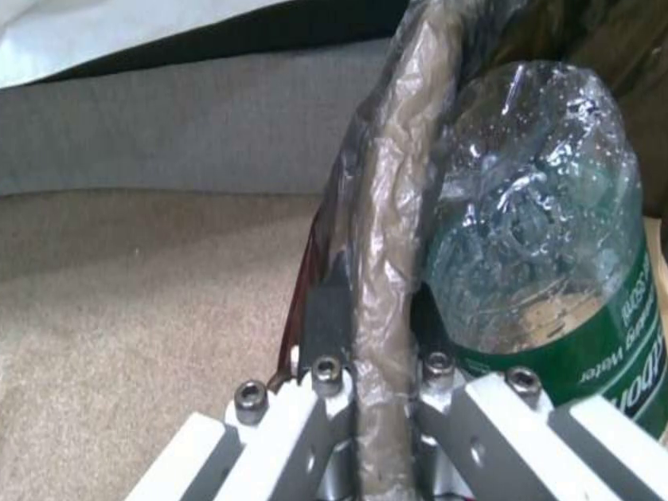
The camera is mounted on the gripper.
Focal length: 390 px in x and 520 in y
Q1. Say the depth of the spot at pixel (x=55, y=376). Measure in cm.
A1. The camera is 42.3 centimetres from the spot at pixel (x=55, y=376).

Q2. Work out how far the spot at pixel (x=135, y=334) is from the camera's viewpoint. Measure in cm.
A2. Its depth is about 45.2 centimetres.

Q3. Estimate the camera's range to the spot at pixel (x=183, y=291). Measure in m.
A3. Maybe 0.481 metres.

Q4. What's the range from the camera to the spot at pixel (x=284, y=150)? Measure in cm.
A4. The spot at pixel (x=284, y=150) sits about 49.8 centimetres away.

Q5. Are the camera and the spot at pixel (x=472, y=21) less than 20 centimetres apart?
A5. Yes.

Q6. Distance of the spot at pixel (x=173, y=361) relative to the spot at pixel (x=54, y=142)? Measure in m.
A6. Looks like 0.267 metres.

